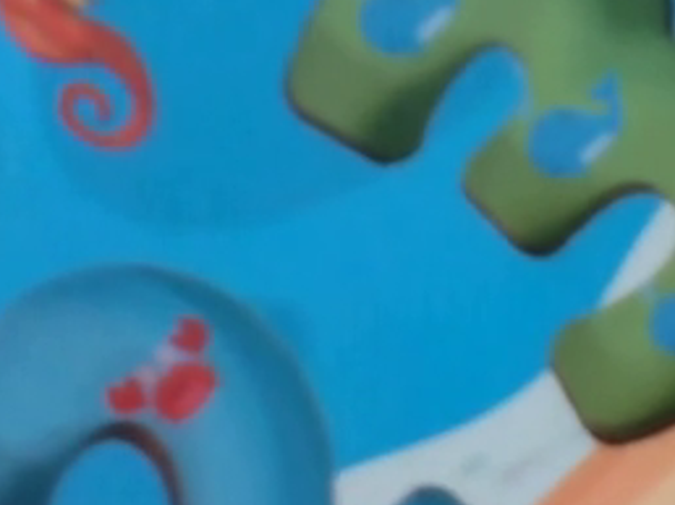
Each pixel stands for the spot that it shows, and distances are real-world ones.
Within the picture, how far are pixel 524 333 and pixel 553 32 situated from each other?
20 mm

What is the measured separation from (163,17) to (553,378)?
35mm

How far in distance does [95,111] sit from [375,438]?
29 millimetres

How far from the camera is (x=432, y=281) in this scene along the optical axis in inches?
4.23

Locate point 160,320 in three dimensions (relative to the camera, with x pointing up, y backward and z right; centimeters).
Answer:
(-0.5, -11.0, -1.2)

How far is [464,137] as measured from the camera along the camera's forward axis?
0.348 ft

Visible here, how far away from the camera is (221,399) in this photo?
0.365 ft

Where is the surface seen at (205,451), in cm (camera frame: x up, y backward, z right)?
(-1.4, -11.3, -0.9)

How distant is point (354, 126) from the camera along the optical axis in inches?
4.18

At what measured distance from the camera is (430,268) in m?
0.107

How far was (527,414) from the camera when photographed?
0.109 metres

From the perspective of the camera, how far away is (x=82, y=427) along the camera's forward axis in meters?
0.113

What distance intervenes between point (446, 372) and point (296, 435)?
0.011 meters

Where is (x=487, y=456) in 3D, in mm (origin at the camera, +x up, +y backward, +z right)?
(-14, -110, 10)

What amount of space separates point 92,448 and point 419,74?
0.035 m

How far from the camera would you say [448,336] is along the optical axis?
0.108 metres

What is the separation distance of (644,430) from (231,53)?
3.8 cm

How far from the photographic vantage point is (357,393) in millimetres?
110
